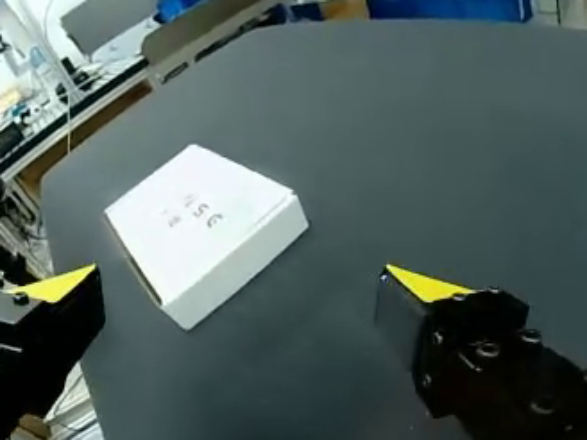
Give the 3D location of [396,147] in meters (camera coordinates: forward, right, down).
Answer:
(0.361, 0.103, -0.068)

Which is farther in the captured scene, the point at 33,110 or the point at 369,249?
the point at 33,110

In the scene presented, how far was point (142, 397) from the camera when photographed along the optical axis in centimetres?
25.1

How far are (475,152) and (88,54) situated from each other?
10.083 feet

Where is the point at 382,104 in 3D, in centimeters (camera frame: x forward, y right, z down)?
(42.5, 10.8, -13.2)

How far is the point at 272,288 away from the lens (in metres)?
0.297

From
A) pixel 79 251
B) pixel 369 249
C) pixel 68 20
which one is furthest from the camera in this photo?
pixel 68 20

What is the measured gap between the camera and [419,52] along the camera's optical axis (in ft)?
1.588

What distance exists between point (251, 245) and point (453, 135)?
0.719ft

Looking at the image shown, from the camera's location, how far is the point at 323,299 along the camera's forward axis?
0.273 meters

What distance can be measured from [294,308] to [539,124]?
0.278 m

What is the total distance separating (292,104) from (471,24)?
12.63 inches

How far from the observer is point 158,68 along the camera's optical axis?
1805 millimetres

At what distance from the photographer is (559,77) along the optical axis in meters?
0.327

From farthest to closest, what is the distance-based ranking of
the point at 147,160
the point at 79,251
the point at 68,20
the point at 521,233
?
1. the point at 68,20
2. the point at 147,160
3. the point at 79,251
4. the point at 521,233

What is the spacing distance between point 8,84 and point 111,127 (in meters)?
2.856

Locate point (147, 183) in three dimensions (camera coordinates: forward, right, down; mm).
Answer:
(407, -166, -39)

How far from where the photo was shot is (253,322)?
0.278 m

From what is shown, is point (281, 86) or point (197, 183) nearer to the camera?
point (197, 183)

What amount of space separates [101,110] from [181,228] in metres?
1.380

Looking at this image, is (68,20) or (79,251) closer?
(79,251)

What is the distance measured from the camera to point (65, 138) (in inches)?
53.02

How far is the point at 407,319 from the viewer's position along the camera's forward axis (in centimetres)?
9.5
